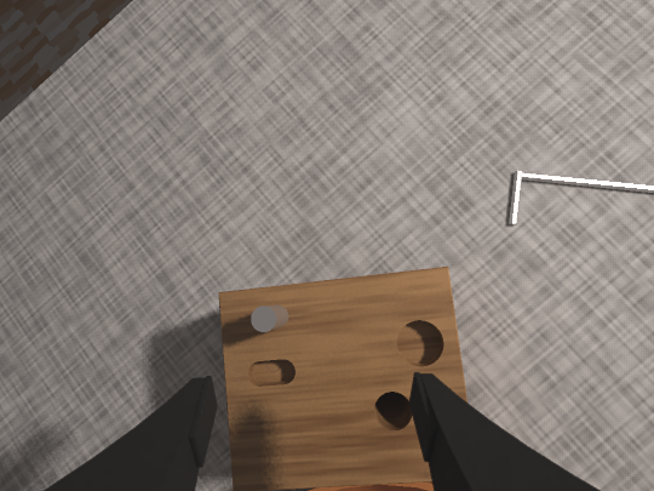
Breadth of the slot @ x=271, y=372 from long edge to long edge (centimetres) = 1 cm
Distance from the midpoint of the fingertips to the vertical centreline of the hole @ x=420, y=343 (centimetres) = 3 cm
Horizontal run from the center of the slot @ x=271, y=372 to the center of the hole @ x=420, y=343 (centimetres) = 6 cm
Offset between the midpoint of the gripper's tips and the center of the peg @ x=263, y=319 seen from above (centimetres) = 3 cm
